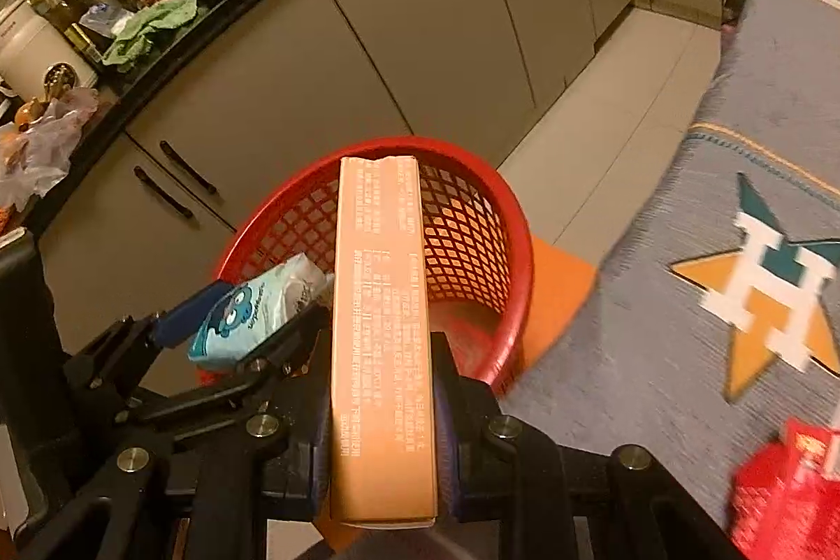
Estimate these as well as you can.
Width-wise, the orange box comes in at 0.023 m.
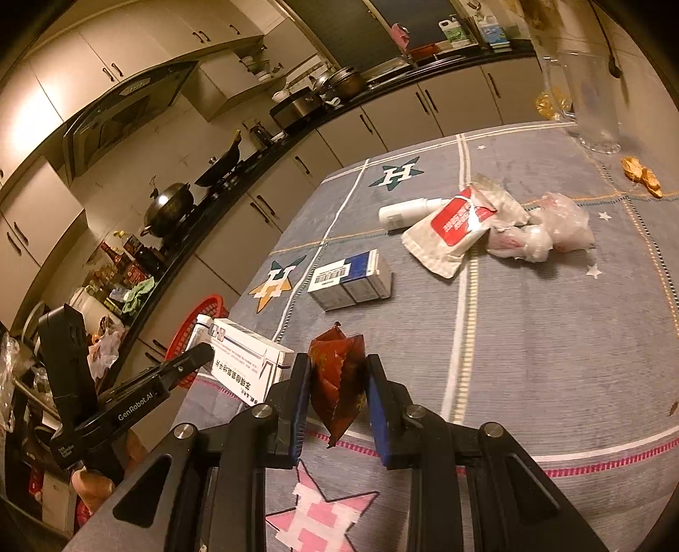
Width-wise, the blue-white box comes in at 0.045 m.
